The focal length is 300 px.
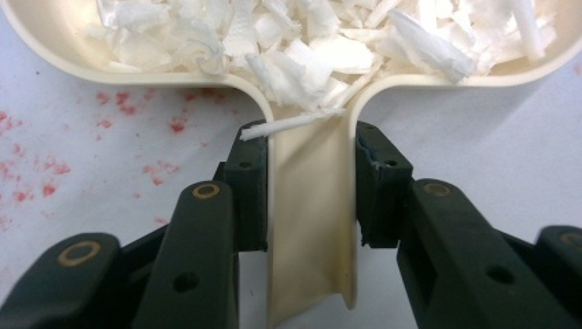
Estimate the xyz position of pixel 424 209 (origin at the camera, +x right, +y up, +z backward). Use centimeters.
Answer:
(2.9, -1.0, -6.5)

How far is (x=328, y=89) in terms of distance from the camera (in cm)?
8.7

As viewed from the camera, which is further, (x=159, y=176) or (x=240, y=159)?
(x=159, y=176)

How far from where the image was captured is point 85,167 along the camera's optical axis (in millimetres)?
108

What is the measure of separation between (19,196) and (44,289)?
8.8cm

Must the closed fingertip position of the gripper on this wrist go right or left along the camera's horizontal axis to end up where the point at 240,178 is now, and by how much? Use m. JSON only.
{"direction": "left", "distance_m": 0.017}

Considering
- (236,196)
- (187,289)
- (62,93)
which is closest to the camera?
(187,289)

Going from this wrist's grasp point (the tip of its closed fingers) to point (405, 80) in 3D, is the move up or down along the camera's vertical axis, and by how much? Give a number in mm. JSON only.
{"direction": "up", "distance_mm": 19}

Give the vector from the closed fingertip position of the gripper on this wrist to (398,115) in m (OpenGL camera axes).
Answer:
(0.035, 0.014, -0.003)

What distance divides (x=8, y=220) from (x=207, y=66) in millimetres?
98

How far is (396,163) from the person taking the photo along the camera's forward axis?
0.243 ft

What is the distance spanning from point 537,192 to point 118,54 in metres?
0.157

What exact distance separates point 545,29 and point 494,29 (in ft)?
0.048

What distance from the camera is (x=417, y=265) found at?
0.229 ft

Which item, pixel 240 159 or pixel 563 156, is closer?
pixel 240 159

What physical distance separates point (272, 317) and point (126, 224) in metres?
0.065

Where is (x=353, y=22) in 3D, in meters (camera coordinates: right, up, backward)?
(0.018, 0.042, -0.088)

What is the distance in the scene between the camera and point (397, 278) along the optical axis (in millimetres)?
118

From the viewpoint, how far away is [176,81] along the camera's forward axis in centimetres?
8.3

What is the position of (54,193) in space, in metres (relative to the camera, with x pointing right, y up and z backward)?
(-0.087, -0.011, -0.108)

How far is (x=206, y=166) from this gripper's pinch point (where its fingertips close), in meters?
0.036

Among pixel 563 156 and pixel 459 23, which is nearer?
pixel 459 23

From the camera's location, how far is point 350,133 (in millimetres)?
87

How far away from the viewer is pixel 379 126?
0.365ft

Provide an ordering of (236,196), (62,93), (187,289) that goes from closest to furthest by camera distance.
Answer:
(187,289), (236,196), (62,93)

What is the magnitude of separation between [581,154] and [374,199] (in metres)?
0.102

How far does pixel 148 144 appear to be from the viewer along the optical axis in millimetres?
108
